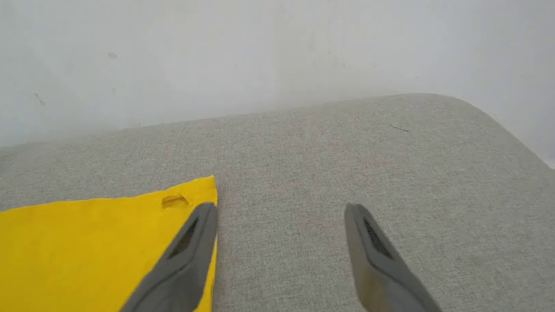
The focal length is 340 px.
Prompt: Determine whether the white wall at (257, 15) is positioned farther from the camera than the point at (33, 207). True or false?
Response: True

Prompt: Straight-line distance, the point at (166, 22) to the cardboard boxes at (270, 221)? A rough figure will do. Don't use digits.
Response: Not in the image

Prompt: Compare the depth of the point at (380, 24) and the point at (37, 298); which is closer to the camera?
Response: The point at (37, 298)

